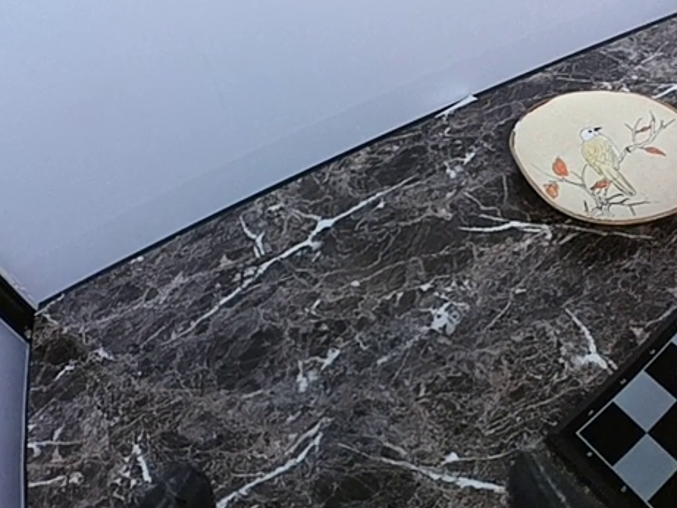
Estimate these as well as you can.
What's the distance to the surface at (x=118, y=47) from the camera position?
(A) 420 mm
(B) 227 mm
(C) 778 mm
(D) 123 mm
(A)
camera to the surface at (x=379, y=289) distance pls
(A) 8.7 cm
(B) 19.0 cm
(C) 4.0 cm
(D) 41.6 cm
(D)
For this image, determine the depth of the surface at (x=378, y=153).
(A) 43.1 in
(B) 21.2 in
(B)
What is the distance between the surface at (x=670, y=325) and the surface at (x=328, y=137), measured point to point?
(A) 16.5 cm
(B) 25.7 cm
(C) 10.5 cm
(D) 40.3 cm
(D)
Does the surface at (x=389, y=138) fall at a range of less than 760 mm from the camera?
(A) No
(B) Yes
(B)
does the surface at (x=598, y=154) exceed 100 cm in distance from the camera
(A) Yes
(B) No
(B)
